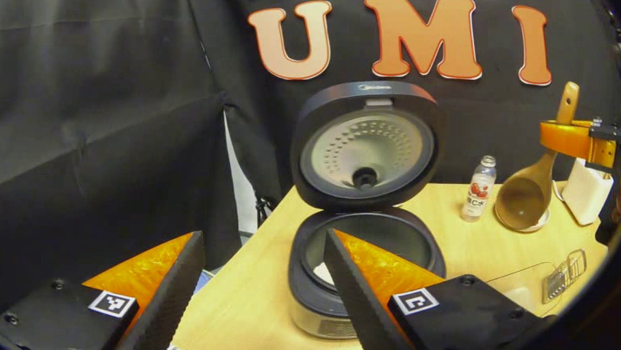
[request] Please report the distance between the lens and pixel 204,181.
A: 25.0 in
B: 39.3 in
C: 61.9 in
D: 15.9 in
[reply] B
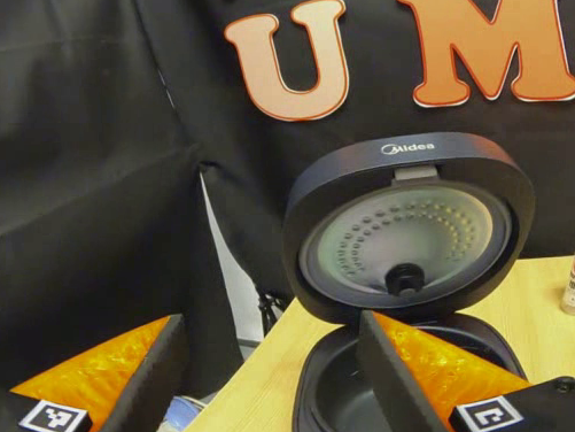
[request] Please report the distance between the lens and pixel 375,331.
A: 11.4 in
B: 5.3 in
[reply] B
